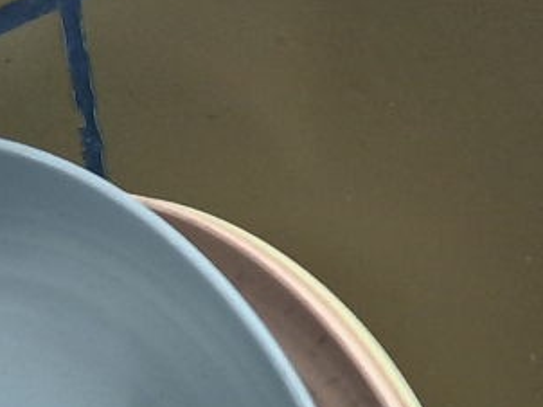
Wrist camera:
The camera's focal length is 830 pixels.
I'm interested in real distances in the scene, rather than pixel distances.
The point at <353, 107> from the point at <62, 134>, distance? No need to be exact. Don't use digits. four inches
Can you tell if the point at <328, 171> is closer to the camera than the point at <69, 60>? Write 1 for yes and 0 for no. 1
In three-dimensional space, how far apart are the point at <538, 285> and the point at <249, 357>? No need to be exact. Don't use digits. three inches
